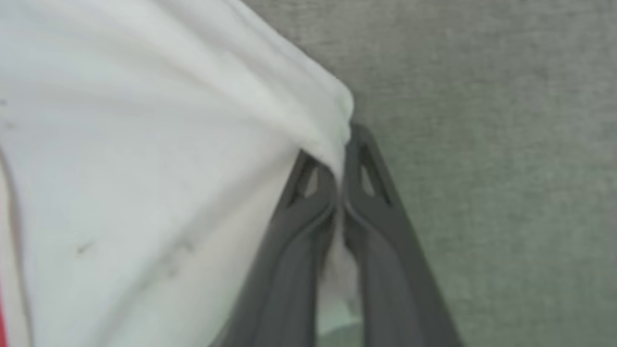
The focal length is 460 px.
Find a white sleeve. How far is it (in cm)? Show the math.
Location: (115, 88)
Edge pixels: (6, 168), (331, 74)
Apparent span = sqrt((331 - 6)^2 + (168 - 74)^2) = 338 px
Physical span ≈ 8.1 cm
Depth = focal length * physical span / apparent span = 460 * 8.1 / 338 = 11.0 cm
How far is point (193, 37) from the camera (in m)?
0.105
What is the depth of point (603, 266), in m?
0.112
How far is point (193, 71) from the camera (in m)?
0.107
